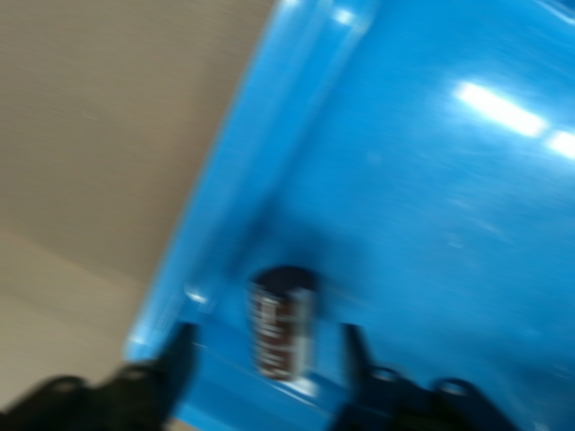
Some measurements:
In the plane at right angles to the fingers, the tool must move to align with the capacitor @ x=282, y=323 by 0.7 cm to the right and 2.1 cm up.
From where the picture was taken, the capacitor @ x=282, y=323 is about 14.3 cm away.
